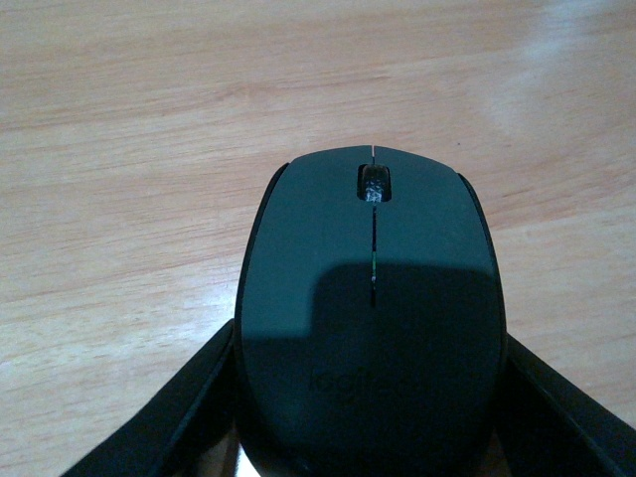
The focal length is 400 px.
**Question:** i need the depth for the mouse seen at column 371, row 298
**Answer:** 78 mm

**Question:** Report the depth difference of the spot at pixel column 79, row 189 with respect to the spot at pixel column 445, row 460.
**Answer:** 50 mm

**Question:** Tell me how far it is between the spot at pixel column 235, row 164 and the mouse seen at column 371, row 298.
**Answer:** 67 mm

**Question:** When you look at this picture and think about how far things are from the camera, which would you say is nearer, the spot at pixel column 332, row 202 or the spot at pixel column 519, row 231?
**Answer:** The spot at pixel column 332, row 202

**Question:** For this image, determine the depth of the spot at pixel column 235, row 164.
**Answer:** 123 mm

**Question:** Please tell me the depth of the spot at pixel column 525, row 166 as seen from the camera.
**Answer:** 124 mm

